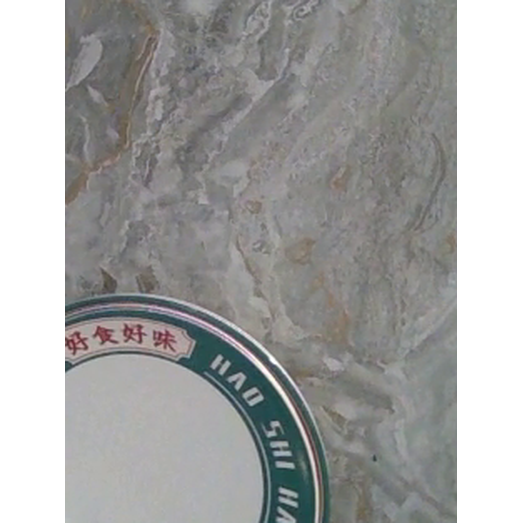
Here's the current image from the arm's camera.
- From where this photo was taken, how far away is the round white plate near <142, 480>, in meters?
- 0.342 m.
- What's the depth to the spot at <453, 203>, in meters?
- 0.333 m.
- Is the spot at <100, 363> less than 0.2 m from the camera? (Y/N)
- N.
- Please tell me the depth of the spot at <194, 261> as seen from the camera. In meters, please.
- 0.353 m.
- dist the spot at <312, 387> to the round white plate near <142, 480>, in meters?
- 0.102 m.
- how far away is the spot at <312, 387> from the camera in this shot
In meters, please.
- 0.354 m.
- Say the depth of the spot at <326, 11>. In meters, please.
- 0.329 m.
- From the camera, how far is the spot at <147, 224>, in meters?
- 0.354 m.
